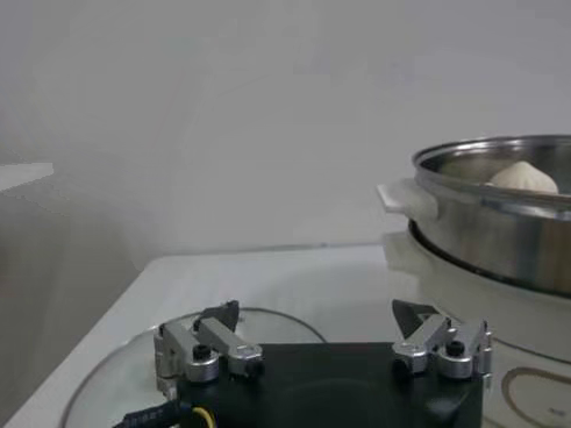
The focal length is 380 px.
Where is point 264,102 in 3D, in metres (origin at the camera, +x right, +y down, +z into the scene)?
(-0.036, -0.193, 0.667)

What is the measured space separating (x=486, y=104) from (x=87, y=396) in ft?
2.38

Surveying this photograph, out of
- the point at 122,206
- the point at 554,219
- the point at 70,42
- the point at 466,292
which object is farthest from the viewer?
the point at 122,206

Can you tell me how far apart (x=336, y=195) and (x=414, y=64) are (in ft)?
0.86

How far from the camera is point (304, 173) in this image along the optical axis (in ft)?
2.32

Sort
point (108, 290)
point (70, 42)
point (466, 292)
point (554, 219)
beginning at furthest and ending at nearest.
point (108, 290)
point (70, 42)
point (466, 292)
point (554, 219)

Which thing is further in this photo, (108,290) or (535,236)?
(108,290)

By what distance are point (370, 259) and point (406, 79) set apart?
1.037 feet

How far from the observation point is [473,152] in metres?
0.46

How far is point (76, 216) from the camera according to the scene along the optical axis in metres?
0.75

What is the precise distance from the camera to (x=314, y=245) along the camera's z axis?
0.75 metres

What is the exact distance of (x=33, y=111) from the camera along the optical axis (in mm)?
686

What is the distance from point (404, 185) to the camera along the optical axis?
37.5 centimetres

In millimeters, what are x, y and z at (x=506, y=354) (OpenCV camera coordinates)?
(177, 112, 297)

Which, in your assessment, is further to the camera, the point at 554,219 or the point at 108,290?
the point at 108,290

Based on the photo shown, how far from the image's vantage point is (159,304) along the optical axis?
1.935 ft

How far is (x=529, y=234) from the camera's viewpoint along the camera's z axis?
0.26 m

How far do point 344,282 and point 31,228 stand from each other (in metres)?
0.62

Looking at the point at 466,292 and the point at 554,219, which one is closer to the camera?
the point at 554,219

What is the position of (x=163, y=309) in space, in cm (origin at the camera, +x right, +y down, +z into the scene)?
(-18.1, 14.3, 57.1)

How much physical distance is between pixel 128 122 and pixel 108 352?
1.302ft

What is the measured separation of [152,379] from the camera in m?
0.43

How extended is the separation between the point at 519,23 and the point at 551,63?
9.0 cm
